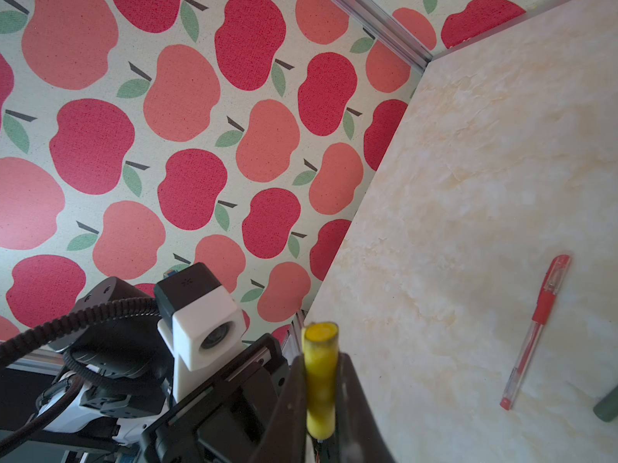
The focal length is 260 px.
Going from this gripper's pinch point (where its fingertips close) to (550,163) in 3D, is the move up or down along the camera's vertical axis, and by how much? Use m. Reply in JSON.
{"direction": "up", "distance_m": 0.122}

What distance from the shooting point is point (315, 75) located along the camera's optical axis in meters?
0.620

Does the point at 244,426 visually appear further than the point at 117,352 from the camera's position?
No

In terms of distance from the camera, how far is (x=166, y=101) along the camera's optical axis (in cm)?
56.1

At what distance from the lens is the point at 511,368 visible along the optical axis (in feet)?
0.848

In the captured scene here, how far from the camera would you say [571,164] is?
10.61 inches

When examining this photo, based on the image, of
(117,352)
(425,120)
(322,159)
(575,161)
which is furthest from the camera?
(322,159)

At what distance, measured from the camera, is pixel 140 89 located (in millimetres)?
544

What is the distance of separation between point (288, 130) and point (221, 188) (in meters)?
0.210

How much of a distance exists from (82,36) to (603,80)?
0.814 metres

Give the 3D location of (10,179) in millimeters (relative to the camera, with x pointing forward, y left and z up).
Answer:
(537, 596, 97)

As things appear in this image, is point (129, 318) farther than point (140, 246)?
No

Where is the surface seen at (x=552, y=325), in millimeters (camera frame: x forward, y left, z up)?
(240, -232, -83)

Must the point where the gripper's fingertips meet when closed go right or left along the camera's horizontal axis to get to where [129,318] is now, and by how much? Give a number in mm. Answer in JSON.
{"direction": "left", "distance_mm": 123}

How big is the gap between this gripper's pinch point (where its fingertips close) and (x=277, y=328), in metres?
0.733

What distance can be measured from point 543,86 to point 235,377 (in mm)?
475

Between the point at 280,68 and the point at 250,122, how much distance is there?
5.30 inches

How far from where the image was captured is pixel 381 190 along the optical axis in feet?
1.964

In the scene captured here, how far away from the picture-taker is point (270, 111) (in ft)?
2.023

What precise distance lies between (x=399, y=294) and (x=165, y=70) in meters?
0.625

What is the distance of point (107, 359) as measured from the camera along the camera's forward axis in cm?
17.2

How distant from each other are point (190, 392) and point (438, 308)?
1.042 ft

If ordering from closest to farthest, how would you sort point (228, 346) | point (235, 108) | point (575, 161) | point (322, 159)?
point (228, 346) < point (575, 161) < point (235, 108) < point (322, 159)

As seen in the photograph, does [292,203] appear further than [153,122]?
Yes

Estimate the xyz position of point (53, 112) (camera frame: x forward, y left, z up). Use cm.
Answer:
(52.0, 50.0, 22.0)

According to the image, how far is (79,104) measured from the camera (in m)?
0.527

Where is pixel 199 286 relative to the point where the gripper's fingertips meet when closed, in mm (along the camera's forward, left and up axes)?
(39, 60, 22)
